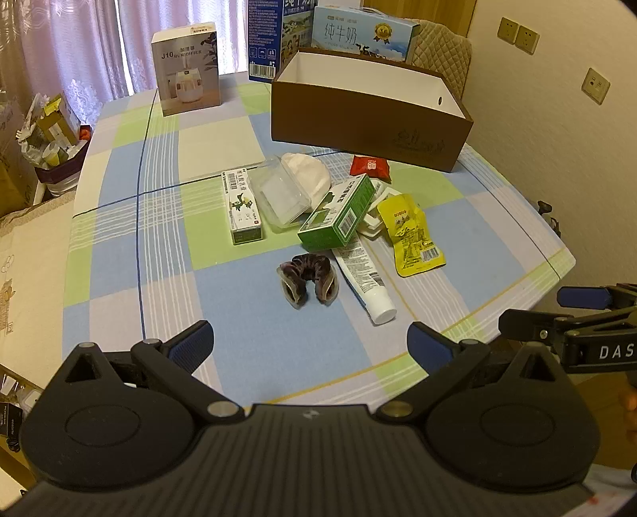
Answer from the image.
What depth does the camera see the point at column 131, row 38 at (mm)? 983 mm
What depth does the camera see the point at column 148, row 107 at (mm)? 569 mm
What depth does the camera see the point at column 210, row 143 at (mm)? 489 mm
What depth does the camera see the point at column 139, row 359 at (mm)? 77 mm
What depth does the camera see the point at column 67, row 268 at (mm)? 312 mm
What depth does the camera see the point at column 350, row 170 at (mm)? 466 mm
